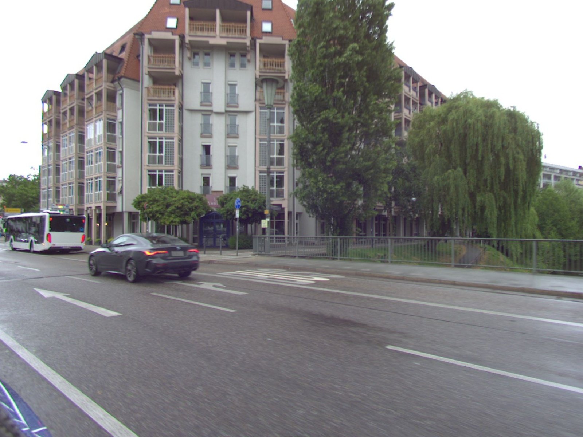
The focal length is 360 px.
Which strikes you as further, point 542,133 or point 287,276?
point 542,133

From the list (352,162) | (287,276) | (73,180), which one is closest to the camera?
(287,276)

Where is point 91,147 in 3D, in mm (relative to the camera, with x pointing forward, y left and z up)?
(37245, 20262, 7007)

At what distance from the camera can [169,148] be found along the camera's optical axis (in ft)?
103

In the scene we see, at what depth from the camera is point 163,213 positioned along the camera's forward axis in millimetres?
26931

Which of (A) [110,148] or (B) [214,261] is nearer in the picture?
(B) [214,261]

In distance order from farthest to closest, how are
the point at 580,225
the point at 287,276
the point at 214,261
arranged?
the point at 580,225 → the point at 287,276 → the point at 214,261

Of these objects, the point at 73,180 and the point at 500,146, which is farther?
the point at 73,180

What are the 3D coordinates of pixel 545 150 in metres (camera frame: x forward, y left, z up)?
(31.69, -22.46, 5.85)

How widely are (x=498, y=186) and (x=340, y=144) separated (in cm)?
1873

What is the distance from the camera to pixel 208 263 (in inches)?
386

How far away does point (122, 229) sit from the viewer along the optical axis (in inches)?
1569

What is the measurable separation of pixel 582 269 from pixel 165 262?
11.2 meters

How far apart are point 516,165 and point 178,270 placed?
3131cm

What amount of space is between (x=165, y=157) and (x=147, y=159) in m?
1.43

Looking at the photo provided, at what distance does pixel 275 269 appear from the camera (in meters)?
13.8

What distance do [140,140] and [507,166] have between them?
3272cm

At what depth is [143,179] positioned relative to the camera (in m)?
32.4

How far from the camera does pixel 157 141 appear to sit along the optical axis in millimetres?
31316

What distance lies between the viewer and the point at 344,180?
2104 cm

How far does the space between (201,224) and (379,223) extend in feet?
78.9

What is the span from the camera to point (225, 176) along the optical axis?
33.0 meters

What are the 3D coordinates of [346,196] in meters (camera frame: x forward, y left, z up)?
(23.04, -3.49, 1.37)
